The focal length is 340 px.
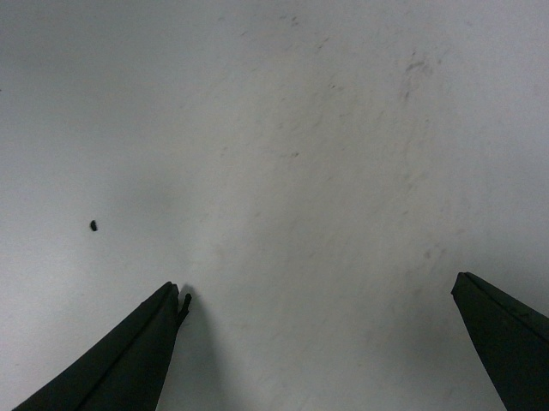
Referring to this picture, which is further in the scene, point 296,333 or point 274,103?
point 274,103

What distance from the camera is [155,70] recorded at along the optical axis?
0.123 m

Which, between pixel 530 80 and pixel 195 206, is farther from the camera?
pixel 530 80

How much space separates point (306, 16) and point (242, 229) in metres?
0.091

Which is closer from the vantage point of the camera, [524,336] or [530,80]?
[524,336]

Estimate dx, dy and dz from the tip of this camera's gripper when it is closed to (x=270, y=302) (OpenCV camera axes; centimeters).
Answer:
(-0.9, 0.5, 0.1)

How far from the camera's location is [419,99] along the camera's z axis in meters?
0.128

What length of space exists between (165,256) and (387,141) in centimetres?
8.4

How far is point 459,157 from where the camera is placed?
0.121 meters

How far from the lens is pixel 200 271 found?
10.3 cm

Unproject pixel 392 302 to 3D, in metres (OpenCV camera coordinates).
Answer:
(0.036, 0.028, 0.104)

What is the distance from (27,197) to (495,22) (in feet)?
0.628

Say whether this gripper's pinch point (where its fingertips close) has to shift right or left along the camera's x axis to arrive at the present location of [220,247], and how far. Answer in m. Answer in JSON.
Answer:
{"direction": "left", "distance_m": 0.025}

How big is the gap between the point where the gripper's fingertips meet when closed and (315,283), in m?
0.006

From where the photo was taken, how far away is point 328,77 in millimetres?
128

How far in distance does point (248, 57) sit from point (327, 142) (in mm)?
45

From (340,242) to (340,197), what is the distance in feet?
0.050

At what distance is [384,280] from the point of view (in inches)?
4.17

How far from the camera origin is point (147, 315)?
0.265 feet

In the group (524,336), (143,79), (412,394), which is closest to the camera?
(524,336)

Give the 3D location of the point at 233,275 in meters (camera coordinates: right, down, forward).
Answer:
(-0.012, 0.020, 0.103)

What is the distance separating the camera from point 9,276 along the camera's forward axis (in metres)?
0.100

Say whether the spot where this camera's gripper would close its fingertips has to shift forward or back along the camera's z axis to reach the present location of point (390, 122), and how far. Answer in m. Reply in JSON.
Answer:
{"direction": "forward", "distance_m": 0.023}

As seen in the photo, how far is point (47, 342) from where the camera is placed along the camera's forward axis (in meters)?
0.095

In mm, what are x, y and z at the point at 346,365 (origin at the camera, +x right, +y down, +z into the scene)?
(21, 45, 98)

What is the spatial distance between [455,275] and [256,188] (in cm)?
6.9

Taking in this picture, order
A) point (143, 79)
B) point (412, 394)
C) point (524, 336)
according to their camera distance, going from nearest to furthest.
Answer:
point (524, 336), point (412, 394), point (143, 79)
